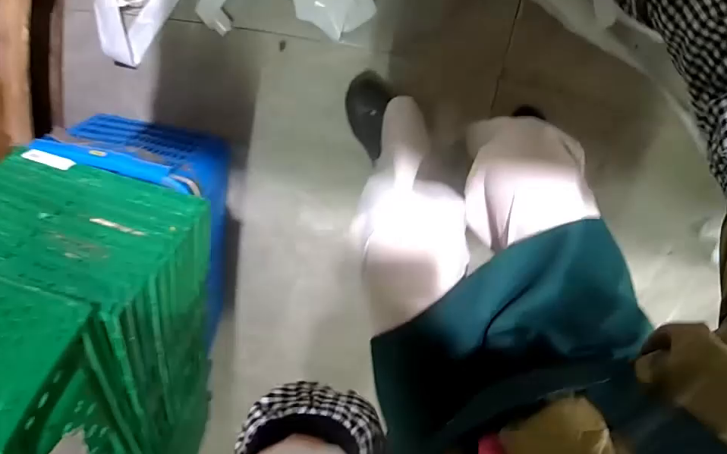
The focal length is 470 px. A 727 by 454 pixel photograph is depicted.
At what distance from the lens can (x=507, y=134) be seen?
21.64 inches

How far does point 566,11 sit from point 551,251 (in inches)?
22.65

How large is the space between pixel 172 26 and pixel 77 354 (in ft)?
2.256

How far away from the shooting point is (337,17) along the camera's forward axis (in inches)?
29.32

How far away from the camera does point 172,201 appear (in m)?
0.664

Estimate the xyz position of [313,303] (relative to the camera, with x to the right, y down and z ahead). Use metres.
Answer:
(-0.130, 0.200, 1.211)

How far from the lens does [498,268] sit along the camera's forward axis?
487mm

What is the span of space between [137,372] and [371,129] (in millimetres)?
611

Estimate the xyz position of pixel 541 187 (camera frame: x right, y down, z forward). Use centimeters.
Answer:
(20.4, -4.2, 51.1)

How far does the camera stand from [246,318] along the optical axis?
4.137 feet

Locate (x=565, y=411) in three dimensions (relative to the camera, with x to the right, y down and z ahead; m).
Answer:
(0.120, 0.117, 0.253)

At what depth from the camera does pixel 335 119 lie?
36.57 inches

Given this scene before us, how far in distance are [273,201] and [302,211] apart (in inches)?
2.68

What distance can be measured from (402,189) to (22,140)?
2.856 feet

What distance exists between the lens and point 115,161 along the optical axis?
70.8 centimetres

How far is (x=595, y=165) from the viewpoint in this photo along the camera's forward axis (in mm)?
1001

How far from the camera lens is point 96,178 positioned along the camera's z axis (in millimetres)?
657
